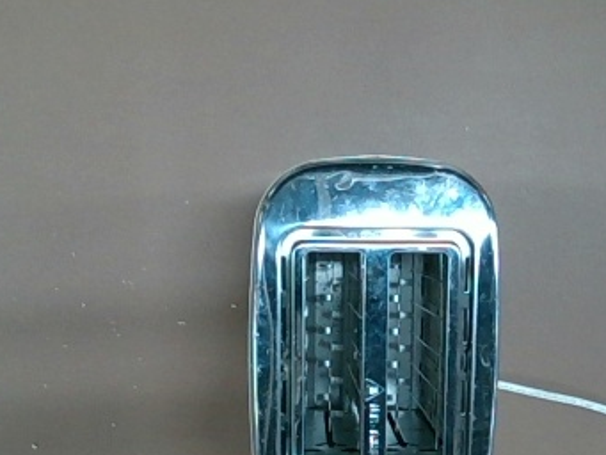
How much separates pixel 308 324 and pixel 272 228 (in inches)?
2.55

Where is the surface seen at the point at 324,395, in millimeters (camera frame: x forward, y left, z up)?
(501, -16, -125)

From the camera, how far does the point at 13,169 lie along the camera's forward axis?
601 millimetres

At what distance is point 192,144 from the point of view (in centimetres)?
60.0

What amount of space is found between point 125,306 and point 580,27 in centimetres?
45.9

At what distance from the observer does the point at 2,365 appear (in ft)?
1.968

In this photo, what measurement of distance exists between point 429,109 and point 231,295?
0.233 meters

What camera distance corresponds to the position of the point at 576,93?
1.961 feet

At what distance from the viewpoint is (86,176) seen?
23.64 inches

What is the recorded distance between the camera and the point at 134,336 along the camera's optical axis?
1.968 ft

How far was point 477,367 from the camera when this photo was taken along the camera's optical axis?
423 mm

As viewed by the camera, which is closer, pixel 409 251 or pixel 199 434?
pixel 409 251

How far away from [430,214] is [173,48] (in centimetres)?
29.8

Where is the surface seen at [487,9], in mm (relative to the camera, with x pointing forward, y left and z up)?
(599, -157, 183)

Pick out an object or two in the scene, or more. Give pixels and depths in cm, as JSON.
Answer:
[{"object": "brown tablecloth", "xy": [15, 333], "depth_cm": 60.0}]

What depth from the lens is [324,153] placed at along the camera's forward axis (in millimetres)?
599
